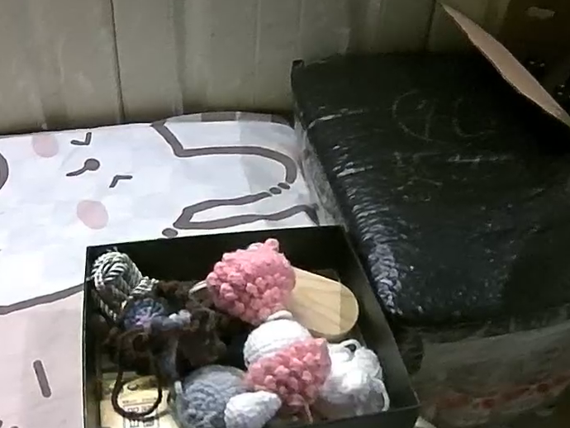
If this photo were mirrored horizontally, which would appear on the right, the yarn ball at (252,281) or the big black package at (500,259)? The yarn ball.
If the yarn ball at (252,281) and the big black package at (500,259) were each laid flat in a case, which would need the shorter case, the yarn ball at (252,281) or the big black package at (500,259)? The yarn ball.
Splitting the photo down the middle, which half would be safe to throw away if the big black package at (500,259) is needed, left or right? Left.
